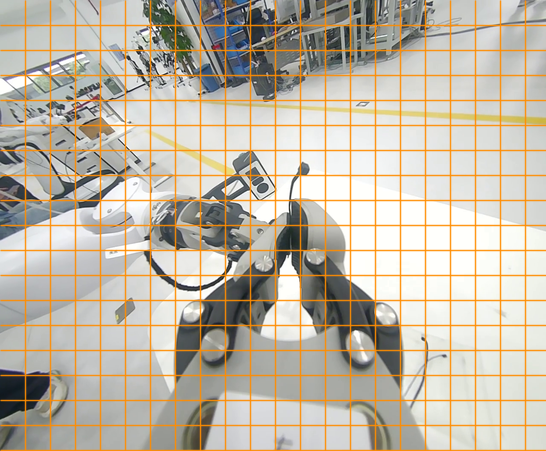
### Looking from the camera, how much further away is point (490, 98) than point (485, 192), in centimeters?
56.1

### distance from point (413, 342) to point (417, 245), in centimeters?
17.2

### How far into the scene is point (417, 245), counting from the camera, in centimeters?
37.6

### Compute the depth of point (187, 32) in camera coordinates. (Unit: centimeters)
433.8

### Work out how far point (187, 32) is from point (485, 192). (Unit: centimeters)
617.5

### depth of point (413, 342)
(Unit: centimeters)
28.3

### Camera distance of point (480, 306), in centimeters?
28.9

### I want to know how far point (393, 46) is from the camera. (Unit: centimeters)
329.1

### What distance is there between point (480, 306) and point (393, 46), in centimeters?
449.4

